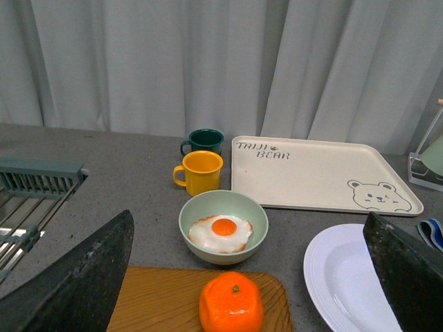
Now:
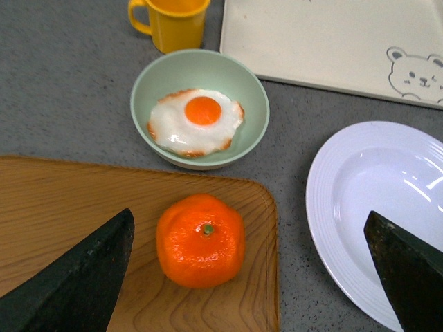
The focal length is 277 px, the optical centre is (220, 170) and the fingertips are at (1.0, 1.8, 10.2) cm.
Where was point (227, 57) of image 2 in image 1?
[237, 193]
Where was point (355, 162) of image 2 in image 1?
[337, 253]
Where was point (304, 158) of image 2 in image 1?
[301, 256]
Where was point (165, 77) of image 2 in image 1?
[197, 208]
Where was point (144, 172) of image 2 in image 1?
[185, 270]
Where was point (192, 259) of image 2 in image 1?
[226, 311]
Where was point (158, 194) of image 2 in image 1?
[197, 284]
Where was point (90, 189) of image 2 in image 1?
[149, 282]
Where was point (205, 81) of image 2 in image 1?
[224, 210]
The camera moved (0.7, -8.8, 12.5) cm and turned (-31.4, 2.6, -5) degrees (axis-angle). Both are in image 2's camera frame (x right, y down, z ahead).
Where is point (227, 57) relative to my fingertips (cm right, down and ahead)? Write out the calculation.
Match in image 1: (237, 193)
Lens distortion: small
Without the rotation = (237, 193) rotated by (31.4, -2.6, 5) degrees = (230, 32)
Disparity in y = 32 - 57 = -25 px
Pixels from centre = 32 - 170 = -138 px
Depth = (focal length * move down - pixels from centre * move ahead) / disparity = (277 * (-8.8) - (-138) * 12.5) / (-25) = (-2437.6 - (-1725)) / (-25) = -712.6 / (-25) = 28.5 cm
Right of the camera = (x - centre x) * depth / focal length = (227 - 220) * 28.5 / 277 = 0.7 cm
Down from the camera = (y - centre y) * depth / focal length = (57 - 170) * 28.5 / 277 = -11.6 cm
From the fingertips = (right, down, depth) - fingertips = (0.7, -11.6, 28.5) - (1.0, 1.8, 10.2) = (-0.3, -13.4, 18.3) cm
Would closing now pinch that exact spot? no
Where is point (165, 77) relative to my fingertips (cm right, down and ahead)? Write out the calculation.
Match in image 1: (197, 208)
Lens distortion: small
Without the rotation = (197, 208) rotated by (31.4, -2.6, 5) degrees = (185, 46)
Disparity in y = 46 - 77 = -31 px
Pixels from centre = 46 - 170 = -124 px
Depth = (focal length * move down - pixels from centre * move ahead) / disparity = (277 * (-8.8) - (-124) * 12.5) / (-31) = (-2437.6 - (-1550)) / (-31) = -887.6 / (-31) = 28.6 cm
Right of the camera = (x - centre x) * depth / focal length = (165 - 220) * 28.6 / 277 = -5.7 cm
Down from the camera = (y - centre y) * depth / focal length = (77 - 170) * 28.6 / 277 = -9.6 cm
From the fingertips = (right, down, depth) - fingertips = (-5.7, -9.6, 28.6) - (1.0, 1.8, 10.2) = (-6.7, -11.4, 18.4) cm
Would closing now pinch that exact spot? no
